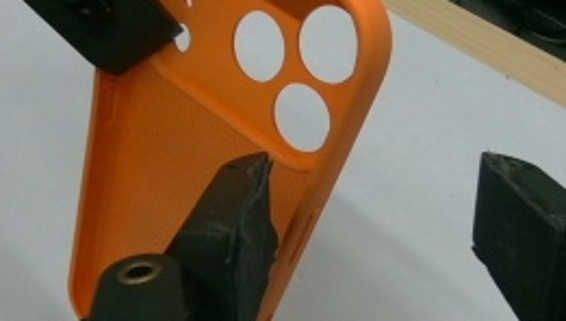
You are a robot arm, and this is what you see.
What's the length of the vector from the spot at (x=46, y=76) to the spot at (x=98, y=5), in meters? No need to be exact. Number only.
0.22

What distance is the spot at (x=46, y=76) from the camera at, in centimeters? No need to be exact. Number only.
31

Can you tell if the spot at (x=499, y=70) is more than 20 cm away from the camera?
yes

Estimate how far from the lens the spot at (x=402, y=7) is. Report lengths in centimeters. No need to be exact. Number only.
45

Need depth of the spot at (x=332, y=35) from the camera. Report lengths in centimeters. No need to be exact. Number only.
37

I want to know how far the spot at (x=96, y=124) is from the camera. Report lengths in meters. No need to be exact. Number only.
0.15

